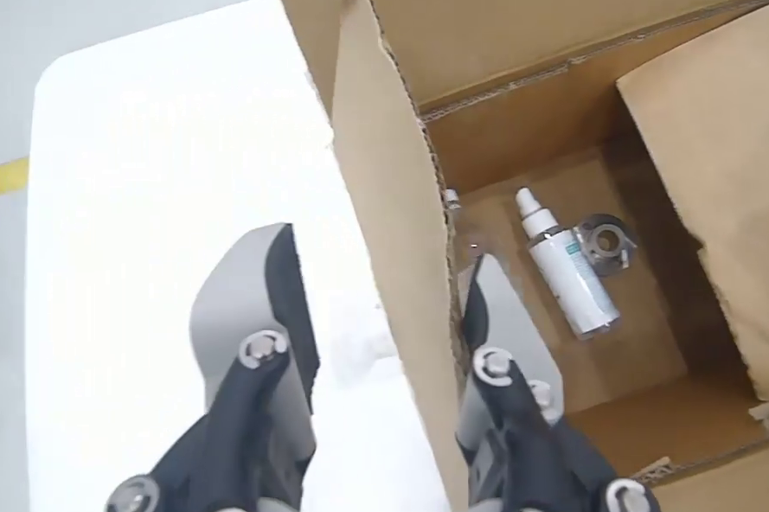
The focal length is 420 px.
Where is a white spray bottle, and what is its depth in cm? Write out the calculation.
Pixel: (573, 282)
Opposite edges: (522, 188), (600, 330)
Apparent span = √((600 − 522)² + (330 − 188)²) = 162 px
Actual span ≈ 13.0 cm
Distance from the camera = focal length × actual span / apparent span = 420 × 13.0 / 162 = 33.7 cm
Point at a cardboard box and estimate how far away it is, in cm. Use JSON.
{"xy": [581, 19], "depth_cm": 22.7}
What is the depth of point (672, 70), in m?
0.25
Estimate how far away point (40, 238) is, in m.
0.46
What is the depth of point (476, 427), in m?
0.09
